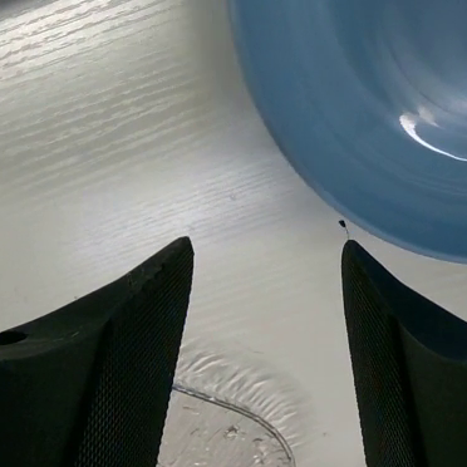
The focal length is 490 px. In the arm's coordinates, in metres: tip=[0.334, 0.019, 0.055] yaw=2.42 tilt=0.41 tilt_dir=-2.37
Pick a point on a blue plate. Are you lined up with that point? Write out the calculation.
Blue plate: pixel (458, 53)
Where the gripper would land: (266, 185)
Offset right in the picture ≈ 0.066 m
Offset up in the picture ≈ 0.051 m
Picture right, in the arm's axes = (cos(yaw), sin(yaw)) = (cos(2.42), sin(2.42)) = (-0.751, 0.661)
Picture up, in the arm's axes = (-sin(yaw), cos(yaw)) = (-0.661, -0.751)
Move = offset right × picture right + offset up × picture up = 0.066 × (-0.751, 0.661) + 0.051 × (-0.661, -0.751) = (-0.083, 0.005) m
New position = tip + move = (0.334, 0.019) + (-0.083, 0.005) = (0.251, 0.024) m
Distance to move = √((-0.083)² + 0.005²) = 0.083 m
Lined up (within 0.02 m)? 0.083 ≥ 0.02, so no
